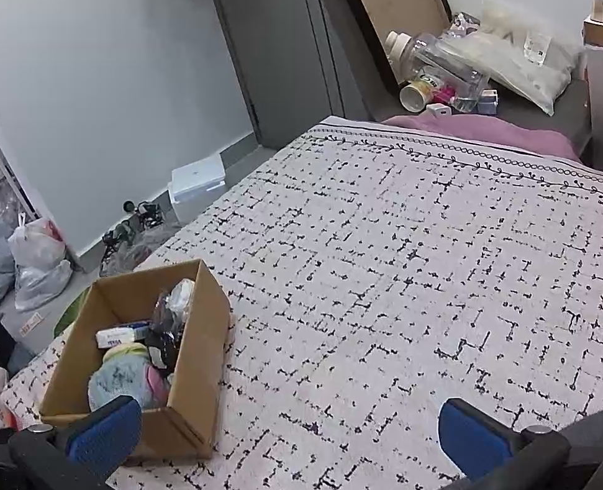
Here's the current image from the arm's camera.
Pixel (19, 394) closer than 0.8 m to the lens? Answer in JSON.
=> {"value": true}
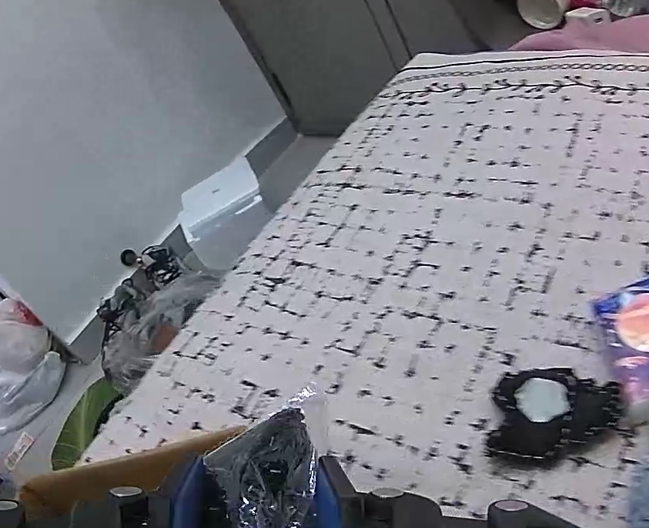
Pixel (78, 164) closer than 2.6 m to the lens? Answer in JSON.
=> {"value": true}
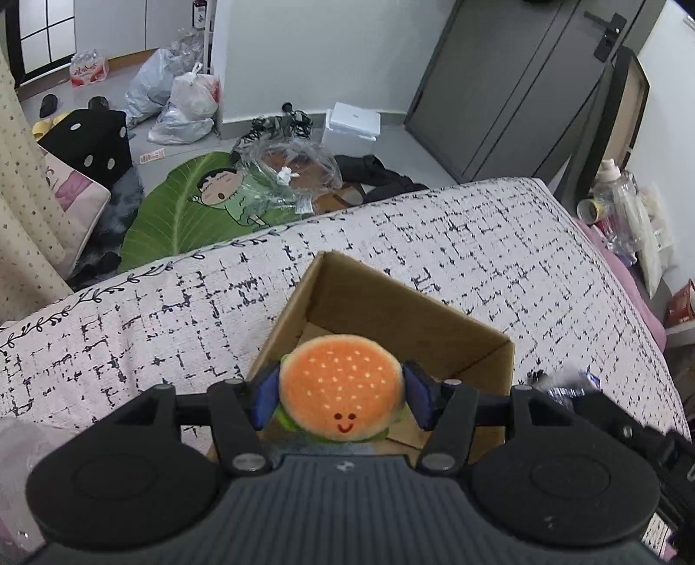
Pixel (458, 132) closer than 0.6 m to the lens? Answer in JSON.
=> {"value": false}
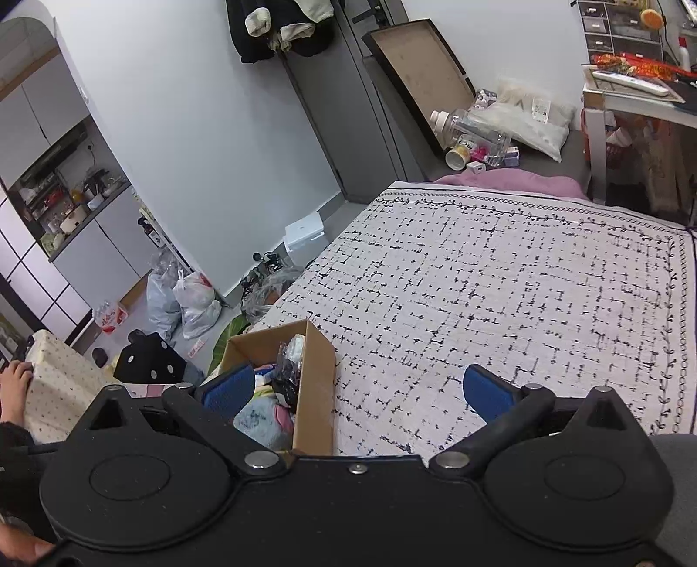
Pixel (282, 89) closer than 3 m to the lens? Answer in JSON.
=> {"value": true}
